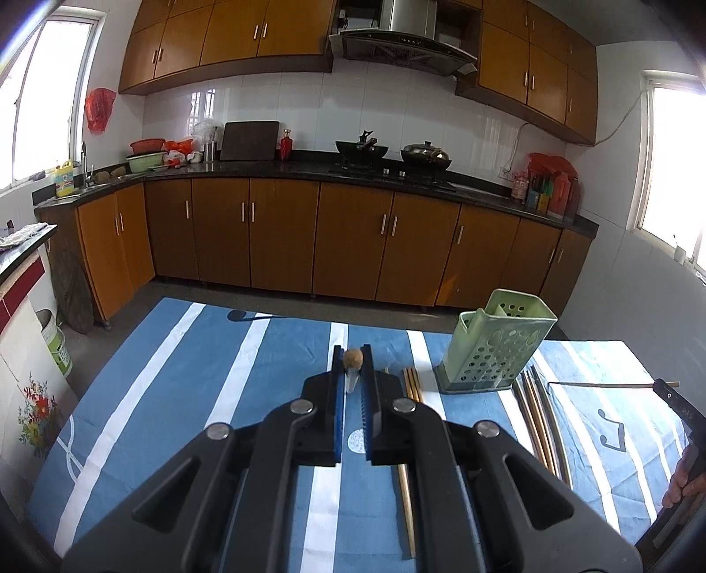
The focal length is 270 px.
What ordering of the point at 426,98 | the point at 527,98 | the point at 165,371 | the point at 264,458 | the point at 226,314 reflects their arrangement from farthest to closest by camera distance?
the point at 426,98 → the point at 527,98 → the point at 226,314 → the point at 165,371 → the point at 264,458

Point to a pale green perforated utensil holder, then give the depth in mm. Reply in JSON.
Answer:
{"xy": [499, 348], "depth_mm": 302}

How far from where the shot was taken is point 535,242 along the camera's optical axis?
1.393 m

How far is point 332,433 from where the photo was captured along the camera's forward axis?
2.77 inches

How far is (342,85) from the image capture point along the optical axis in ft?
4.792

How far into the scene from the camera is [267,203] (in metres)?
1.313

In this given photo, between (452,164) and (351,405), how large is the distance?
1.878 metres

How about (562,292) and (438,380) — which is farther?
(562,292)

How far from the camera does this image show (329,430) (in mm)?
71

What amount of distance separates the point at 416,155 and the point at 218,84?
5.077 ft

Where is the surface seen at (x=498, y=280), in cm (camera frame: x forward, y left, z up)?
(152.9, -91.7, 4.8)

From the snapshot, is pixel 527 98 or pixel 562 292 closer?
pixel 527 98

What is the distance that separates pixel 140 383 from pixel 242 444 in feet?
1.082

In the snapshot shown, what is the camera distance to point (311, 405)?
0.256ft

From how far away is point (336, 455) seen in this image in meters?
0.066

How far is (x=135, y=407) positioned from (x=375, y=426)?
1.105 feet

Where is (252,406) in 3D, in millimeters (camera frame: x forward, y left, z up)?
(287, 120, -142)

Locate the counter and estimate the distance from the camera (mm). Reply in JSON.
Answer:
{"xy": [177, 375], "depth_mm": 297}

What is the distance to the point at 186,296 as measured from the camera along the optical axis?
1459 mm
